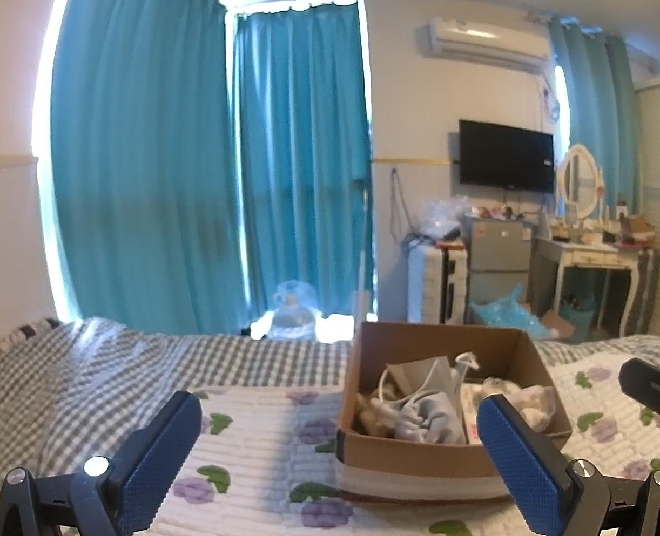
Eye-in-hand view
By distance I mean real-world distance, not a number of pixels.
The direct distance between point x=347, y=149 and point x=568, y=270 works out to 1.71 m.
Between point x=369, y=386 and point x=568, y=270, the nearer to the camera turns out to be point x=369, y=386.
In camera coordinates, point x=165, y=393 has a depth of 0.43 m.
